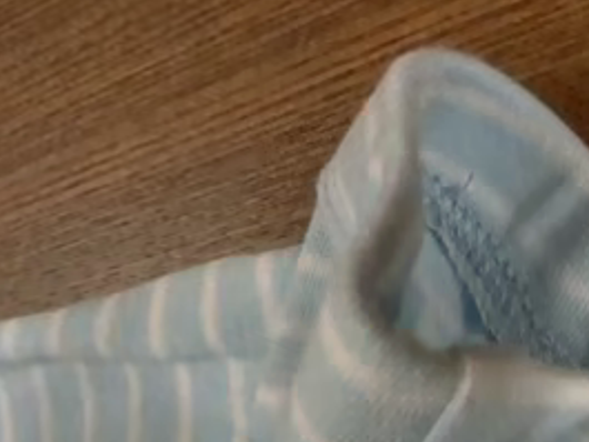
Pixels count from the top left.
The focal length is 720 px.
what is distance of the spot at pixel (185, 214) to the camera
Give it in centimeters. 12.7 cm
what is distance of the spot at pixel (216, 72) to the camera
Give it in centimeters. 12.8 cm
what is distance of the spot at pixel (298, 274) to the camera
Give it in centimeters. 10.4 cm
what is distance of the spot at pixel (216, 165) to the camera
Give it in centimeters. 12.6 cm
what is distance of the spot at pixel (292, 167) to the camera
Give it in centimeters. 11.8 cm
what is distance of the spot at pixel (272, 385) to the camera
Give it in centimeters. 10.7 cm
